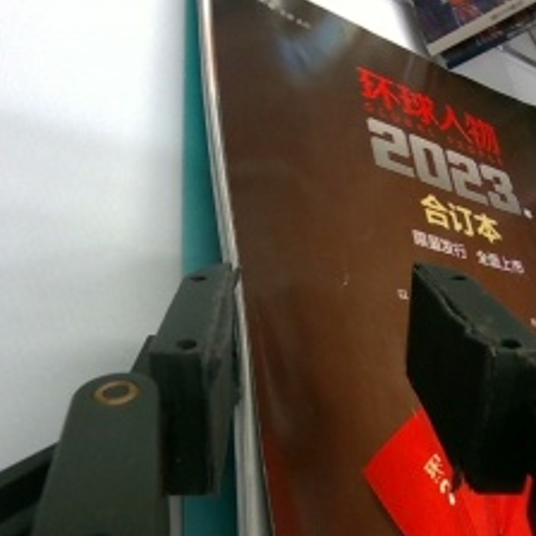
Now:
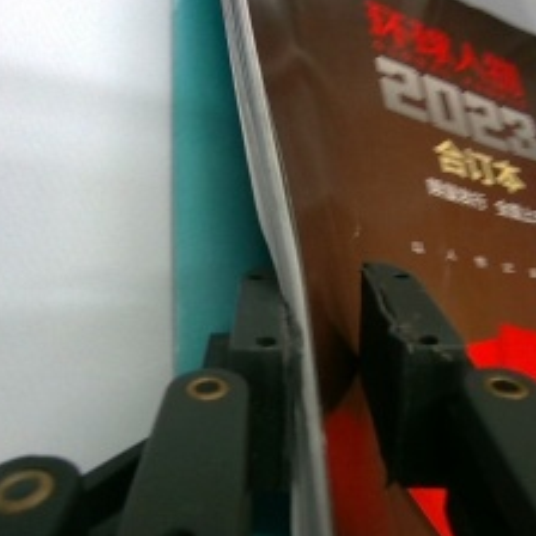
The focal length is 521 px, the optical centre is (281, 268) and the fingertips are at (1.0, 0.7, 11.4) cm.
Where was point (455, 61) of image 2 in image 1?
[438, 121]
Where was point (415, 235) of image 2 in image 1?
[400, 283]
